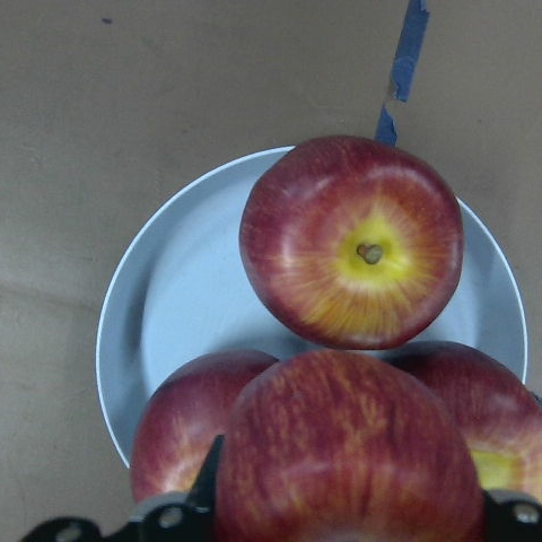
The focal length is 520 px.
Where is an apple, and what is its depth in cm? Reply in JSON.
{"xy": [343, 451], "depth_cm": 11.5}
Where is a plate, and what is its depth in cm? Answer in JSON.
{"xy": [181, 302], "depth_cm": 23.0}
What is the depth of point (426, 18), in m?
0.224
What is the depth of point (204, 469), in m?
0.132
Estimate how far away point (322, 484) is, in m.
0.113
